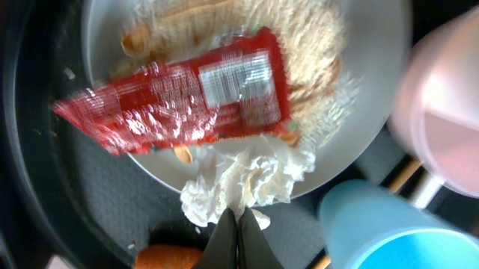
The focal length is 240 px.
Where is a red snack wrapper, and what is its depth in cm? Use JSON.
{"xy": [210, 98], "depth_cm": 11.3}
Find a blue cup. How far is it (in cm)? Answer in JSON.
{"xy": [385, 235], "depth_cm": 12.1}
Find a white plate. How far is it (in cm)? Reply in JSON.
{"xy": [375, 55], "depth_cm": 15.9}
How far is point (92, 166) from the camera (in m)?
0.17
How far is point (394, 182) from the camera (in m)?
0.20
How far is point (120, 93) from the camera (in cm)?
11.8
